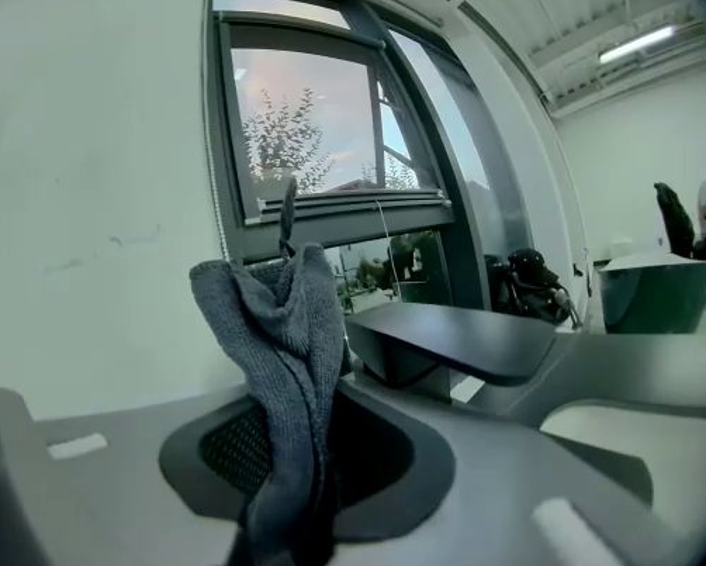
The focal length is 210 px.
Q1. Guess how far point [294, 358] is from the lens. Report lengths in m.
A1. 0.079 m.

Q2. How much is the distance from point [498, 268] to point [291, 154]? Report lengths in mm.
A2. 1205 mm.

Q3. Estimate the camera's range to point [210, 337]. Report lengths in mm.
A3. 132 mm.

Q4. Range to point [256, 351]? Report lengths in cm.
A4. 7.3 cm.

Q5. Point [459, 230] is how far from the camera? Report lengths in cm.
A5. 78.0 cm.

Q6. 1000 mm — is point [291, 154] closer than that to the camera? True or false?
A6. True.

